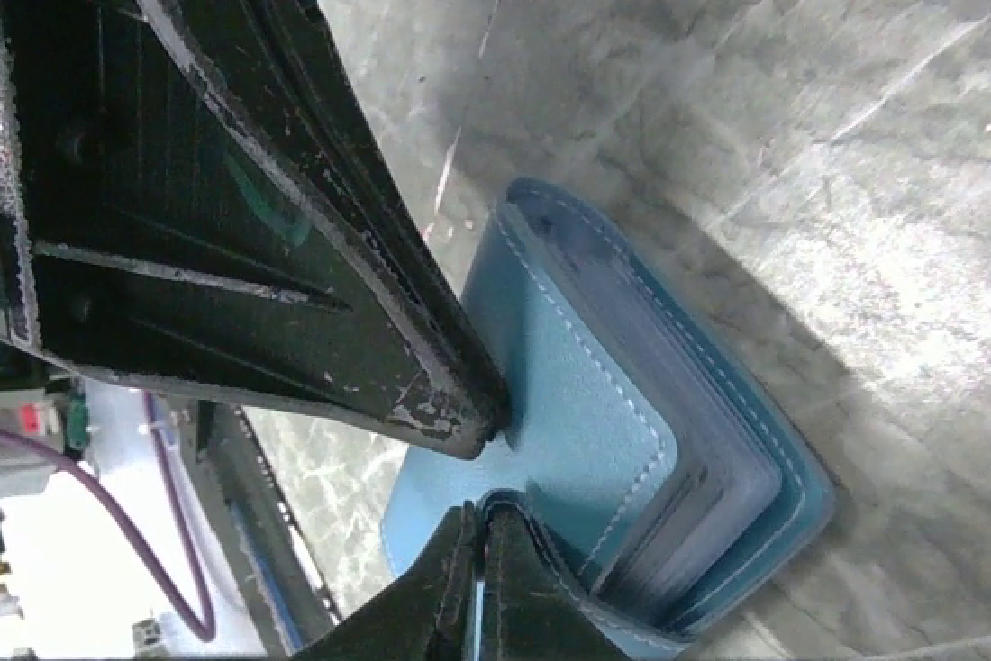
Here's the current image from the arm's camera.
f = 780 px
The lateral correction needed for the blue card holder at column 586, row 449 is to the right.
